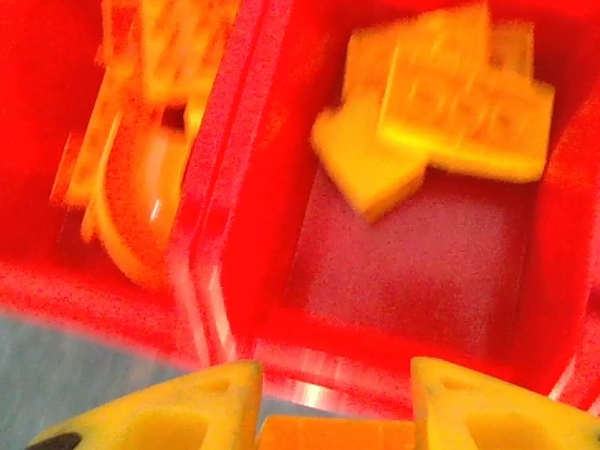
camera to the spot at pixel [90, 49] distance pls 242 mm.
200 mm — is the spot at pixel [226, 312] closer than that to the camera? Yes.
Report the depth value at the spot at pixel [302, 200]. 219 mm.
